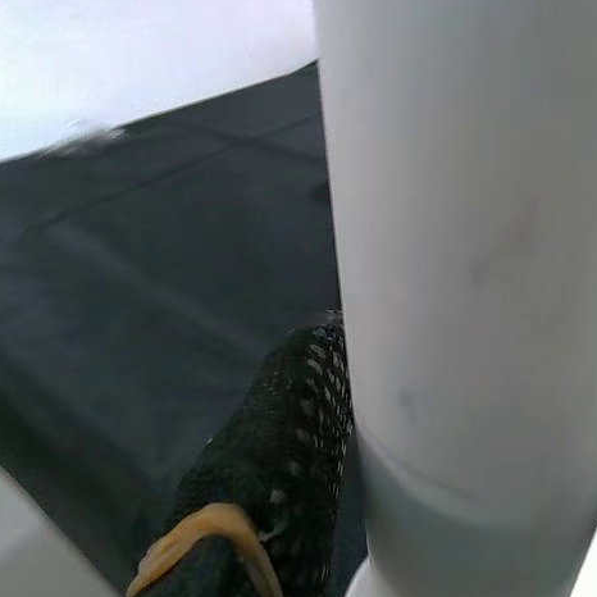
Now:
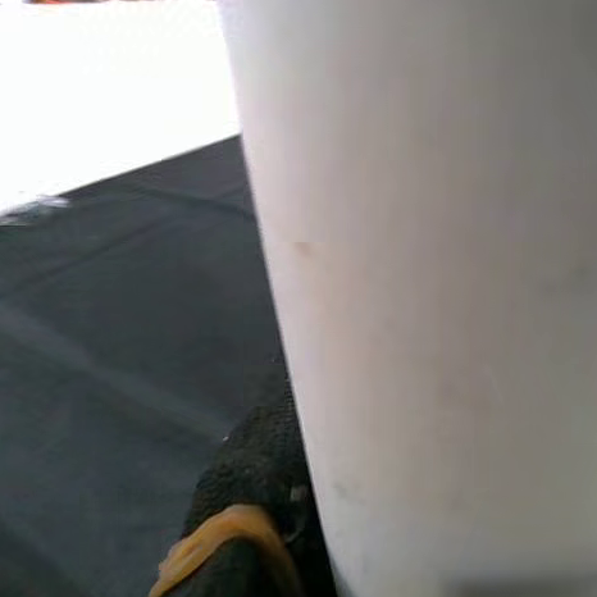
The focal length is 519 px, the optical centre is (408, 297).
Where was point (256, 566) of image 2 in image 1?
on the gripper
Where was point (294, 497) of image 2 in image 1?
on the gripper
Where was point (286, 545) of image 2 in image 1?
on the gripper
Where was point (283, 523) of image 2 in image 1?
on the gripper
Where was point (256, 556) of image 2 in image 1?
on the gripper
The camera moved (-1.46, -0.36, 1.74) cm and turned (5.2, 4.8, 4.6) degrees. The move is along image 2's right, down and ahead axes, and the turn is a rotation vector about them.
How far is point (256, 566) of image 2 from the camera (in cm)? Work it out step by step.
In image 1: it moves with the camera, so can't triangulate
Depth by eye ≈ 5.5 cm
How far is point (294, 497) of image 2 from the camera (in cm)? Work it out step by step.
In image 1: it moves with the camera, so can't triangulate
Depth by eye ≈ 6.0 cm
